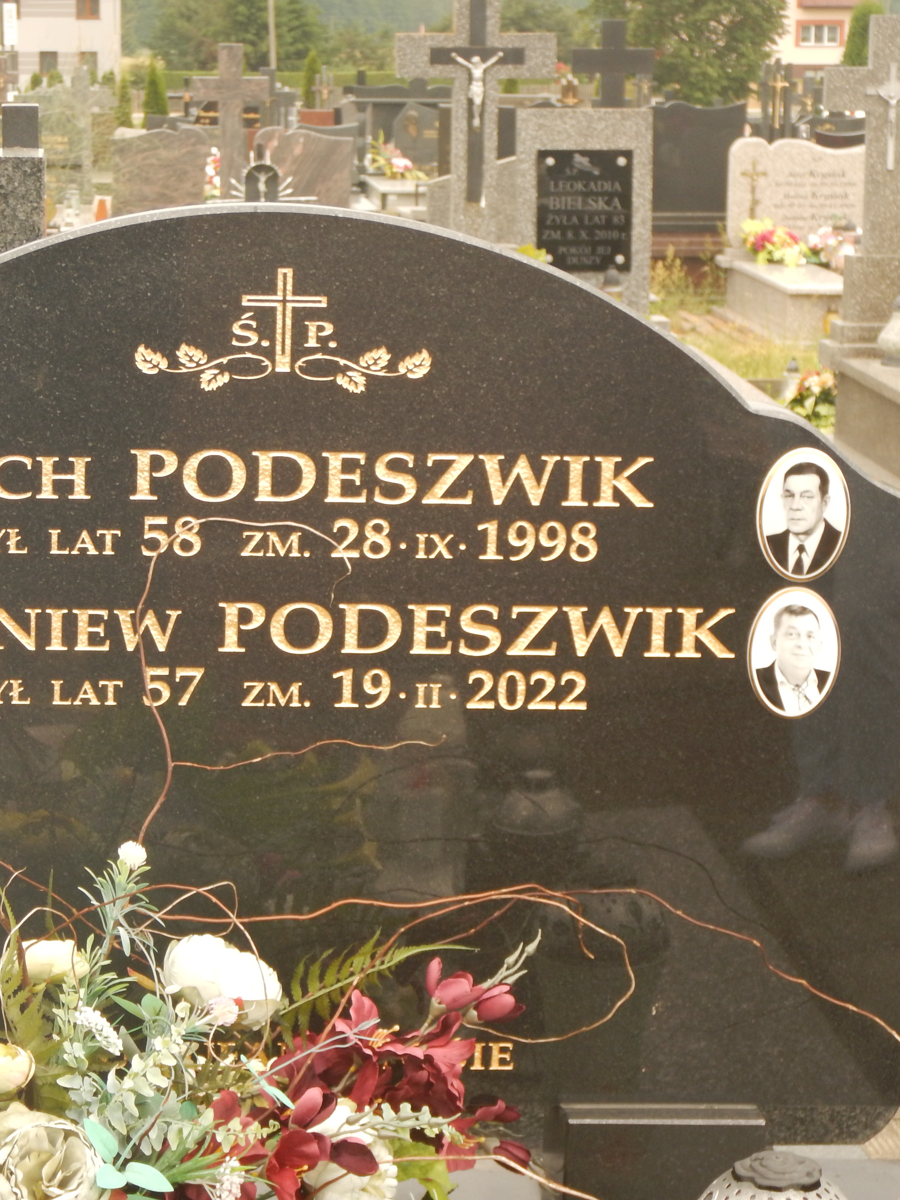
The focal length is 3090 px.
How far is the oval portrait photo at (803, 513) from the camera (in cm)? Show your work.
Opposite edges: (803, 446), (803, 581)
Real span ≈ 12.7 cm
Span in the image = 581 − 446 = 135 px
Depth = focal length × real span / span in the image = 3090 × 12.7 / 135 = 290.7 cm
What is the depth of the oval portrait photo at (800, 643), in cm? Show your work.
Opposite edges: (794, 586), (794, 717)
Real span ≈ 12.4 cm
Span in the image = 717 − 586 = 131 px
Depth = focal length × real span / span in the image = 3090 × 12.4 / 131 = 292.5 cm
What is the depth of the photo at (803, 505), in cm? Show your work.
Opposite edges: (803, 447), (803, 580)
Real span ≈ 12.6 cm
Span in the image = 580 − 447 = 133 px
Depth = focal length × real span / span in the image = 3090 × 12.6 / 133 = 292.7 cm
